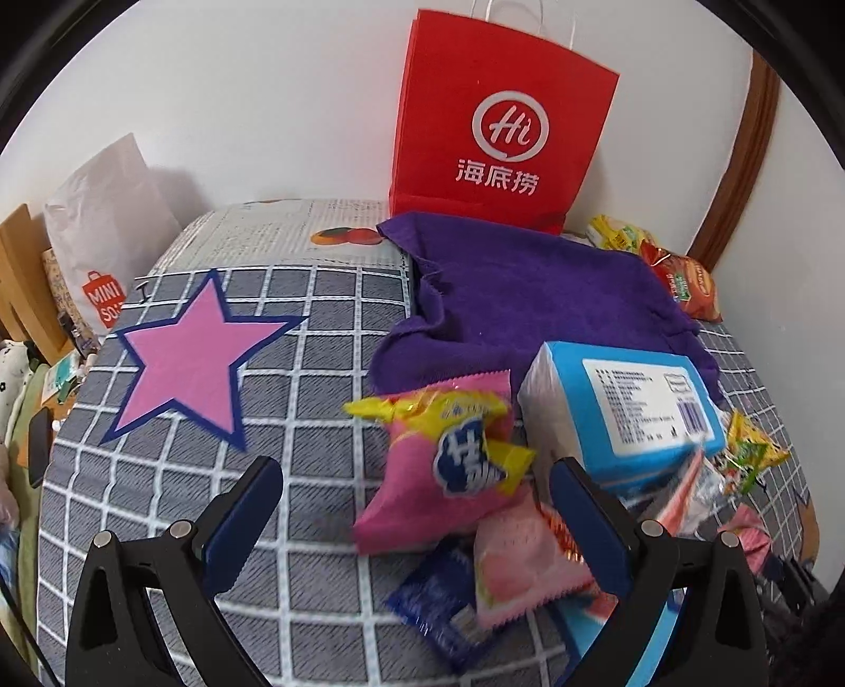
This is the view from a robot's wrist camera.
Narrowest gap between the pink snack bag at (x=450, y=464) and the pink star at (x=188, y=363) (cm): 6.6 centimeters
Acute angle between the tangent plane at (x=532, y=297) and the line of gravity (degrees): 88°
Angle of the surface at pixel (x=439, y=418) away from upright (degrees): 67°
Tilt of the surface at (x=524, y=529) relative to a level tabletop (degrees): 15°
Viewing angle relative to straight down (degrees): 45°
